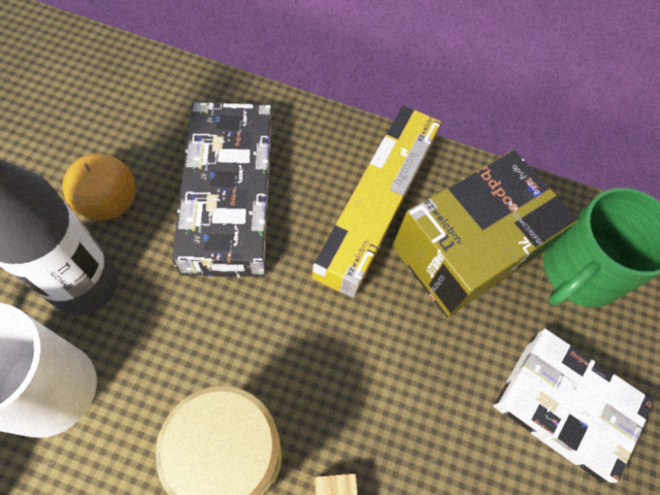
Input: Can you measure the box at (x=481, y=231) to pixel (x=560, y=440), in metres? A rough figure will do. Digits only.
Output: 0.18
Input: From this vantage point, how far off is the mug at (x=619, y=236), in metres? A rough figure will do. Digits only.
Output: 0.50
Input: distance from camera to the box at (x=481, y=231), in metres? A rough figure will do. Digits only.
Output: 0.44
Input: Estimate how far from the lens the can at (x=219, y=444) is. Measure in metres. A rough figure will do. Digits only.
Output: 0.32
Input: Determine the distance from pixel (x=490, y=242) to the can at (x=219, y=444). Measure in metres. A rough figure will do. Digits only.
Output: 0.26
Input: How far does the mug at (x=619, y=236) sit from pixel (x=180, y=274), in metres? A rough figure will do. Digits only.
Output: 0.41
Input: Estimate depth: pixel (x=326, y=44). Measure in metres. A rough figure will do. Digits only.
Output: 1.69
